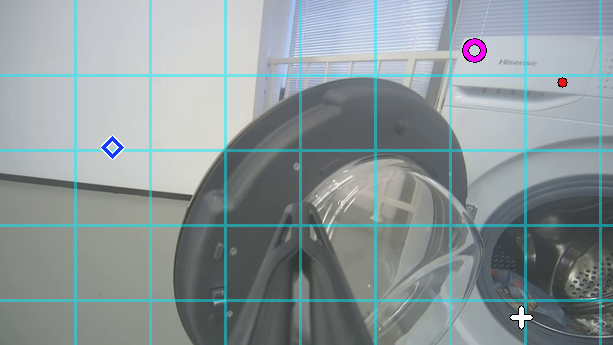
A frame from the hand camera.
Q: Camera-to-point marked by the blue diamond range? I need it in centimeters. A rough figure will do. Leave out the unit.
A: 109
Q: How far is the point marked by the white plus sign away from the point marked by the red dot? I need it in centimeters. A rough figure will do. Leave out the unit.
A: 45
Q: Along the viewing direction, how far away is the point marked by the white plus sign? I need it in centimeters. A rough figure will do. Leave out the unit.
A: 46
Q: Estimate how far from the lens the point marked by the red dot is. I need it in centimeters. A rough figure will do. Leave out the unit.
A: 34
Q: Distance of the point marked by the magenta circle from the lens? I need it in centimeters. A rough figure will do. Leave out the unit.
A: 41
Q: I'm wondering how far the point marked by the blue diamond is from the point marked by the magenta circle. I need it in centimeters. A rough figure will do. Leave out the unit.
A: 141
